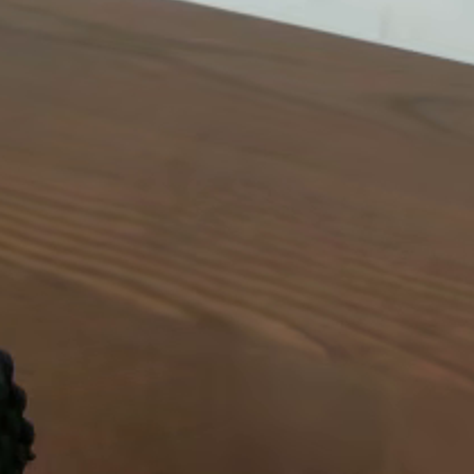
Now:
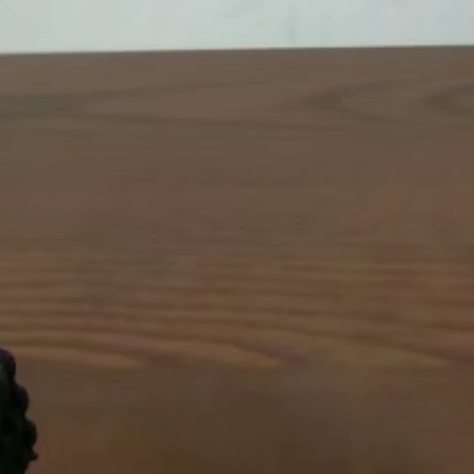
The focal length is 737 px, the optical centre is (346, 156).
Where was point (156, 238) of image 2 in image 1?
[222, 198]
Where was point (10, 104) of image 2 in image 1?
[99, 33]
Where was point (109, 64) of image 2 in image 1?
[199, 16]
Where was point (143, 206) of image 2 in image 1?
[213, 164]
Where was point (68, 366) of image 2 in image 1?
[119, 303]
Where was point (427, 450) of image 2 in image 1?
[455, 473]
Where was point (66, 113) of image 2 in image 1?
[152, 55]
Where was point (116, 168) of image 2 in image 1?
[192, 120]
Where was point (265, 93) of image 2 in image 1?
[346, 82]
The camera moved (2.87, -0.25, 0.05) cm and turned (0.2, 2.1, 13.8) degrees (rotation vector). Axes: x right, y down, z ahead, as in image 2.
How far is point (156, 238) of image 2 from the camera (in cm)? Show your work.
Match in image 1: (222, 198)
Lens distortion: small
Corrected for the turn = (222, 198) rotated by (-0.2, -2.1, -13.8) degrees = (208, 233)
Parallax in x = 208 - 156 = 52 px
Pixels from centre = 208 - 346 = -138 px
Depth = (focal length · move right - pixels from centre · move ahead) / parallax = (737 · 2.87 - (-138) · 0.05) / 52 = (2115.19 - (-6.9)) / 52 = 2122.09 / 52 = 40.8 cm
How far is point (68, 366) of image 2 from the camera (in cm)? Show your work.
Match in image 1: (119, 303)
Lens distortion: small
Corrected for the turn = (119, 303) rotated by (-0.2, -2.1, -13.8) degrees = (132, 361)
Parallax in x = 132 - 68 = 64 px
Pixels from centre = 132 - 346 = -214 px
Depth = (focal length · move right - pixels from centre · move ahead) / parallax = (737 · 2.87 - (-214) · 0.05) / 64 = (2115.19 - (-10.7)) / 64 = 2125.89 / 64 = 33.2 cm
